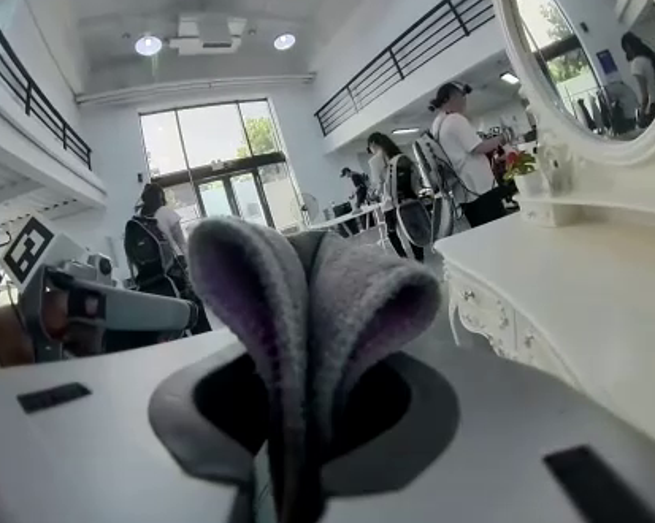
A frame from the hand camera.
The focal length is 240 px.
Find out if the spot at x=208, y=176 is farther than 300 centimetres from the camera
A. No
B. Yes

B

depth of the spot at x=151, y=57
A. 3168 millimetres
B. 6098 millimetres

A

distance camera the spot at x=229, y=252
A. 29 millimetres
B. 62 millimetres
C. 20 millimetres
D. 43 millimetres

B

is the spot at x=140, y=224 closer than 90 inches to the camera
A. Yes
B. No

A

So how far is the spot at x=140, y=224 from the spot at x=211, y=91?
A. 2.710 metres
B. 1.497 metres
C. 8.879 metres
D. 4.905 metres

D

